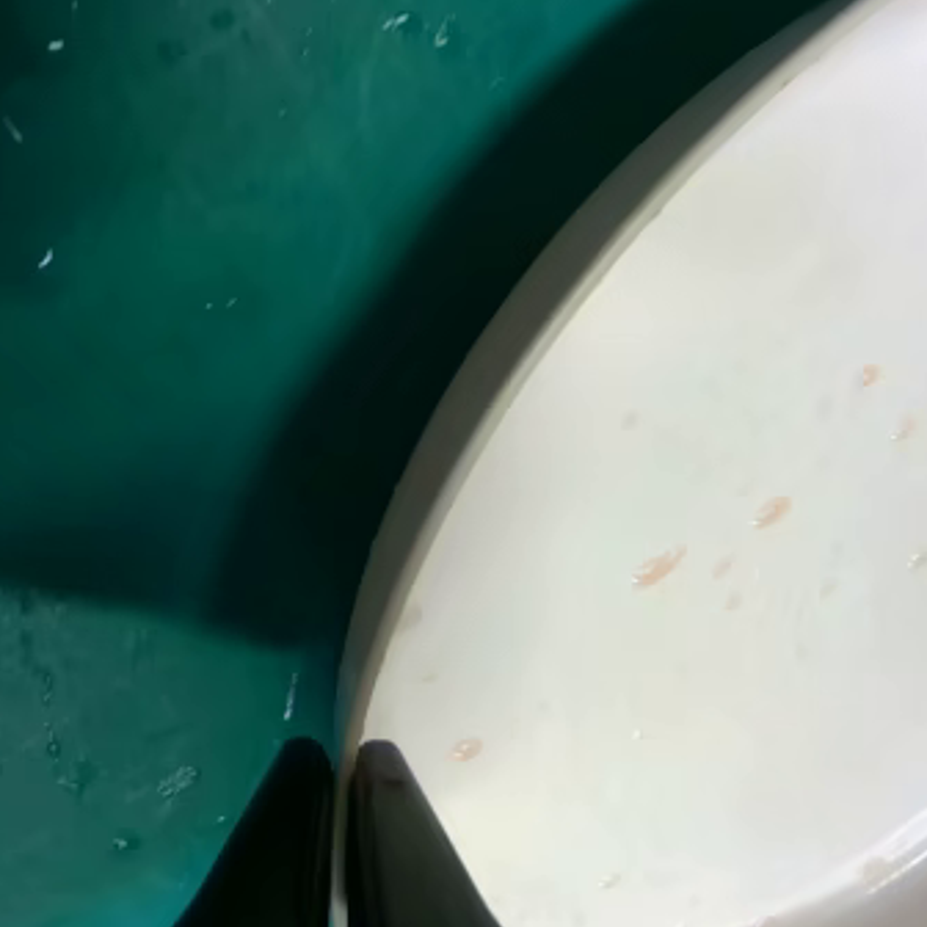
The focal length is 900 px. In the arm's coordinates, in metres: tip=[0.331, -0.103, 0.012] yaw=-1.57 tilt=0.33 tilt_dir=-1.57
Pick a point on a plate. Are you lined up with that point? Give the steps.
Plate: at (776, 522)
Where the gripper would land: (287, 682)
Gap right in the image ≈ 0.069 m
Gap up in the image ≈ 0.012 m
Image right, in the arm's axes = (cos(yaw), sin(yaw)) = (cos(-1.57), sin(-1.57)) = (0.001, -1.000)
Image up, in the arm's axes = (-sin(yaw), cos(yaw)) = (1.000, 0.001)
Move = gap right × image right + gap up × image up = 0.069 × (0.001, -1.000) + 0.012 × (1.000, 0.001) = (0.012, -0.069) m
New position = tip + move = (0.331, -0.103) + (0.012, -0.069) = (0.343, -0.172) m
Length of the move = √(0.012² + (-0.069)²) = 0.070 m
Lined up (within 0.02 m)? 0.070 ≥ 0.02, so no
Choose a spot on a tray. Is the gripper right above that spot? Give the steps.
Tray: at (721, 520)
Where the gripper would land: (287, 682)
Gap right in the image ≈ 0.059 m
Gap up in the image ≈ 0.014 m
Image right, in the arm's axes = (cos(yaw), sin(yaw)) = (cos(-1.57), sin(-1.57)) = (0.001, -1.000)
Image up, in the arm's axes = (-sin(yaw), cos(yaw)) = (1.000, 0.001)
Move = gap right × image right + gap up × image up = 0.059 × (0.001, -1.000) + 0.014 × (1.000, 0.001) = (0.014, -0.059) m
New position = tip + move = (0.331, -0.103) + (0.014, -0.059) = (0.345, -0.162) m
Length of the move = √(0.014² + (-0.059)²) = 0.061 m
Lined up (within 0.02 m)? 0.061 ≥ 0.02, so no
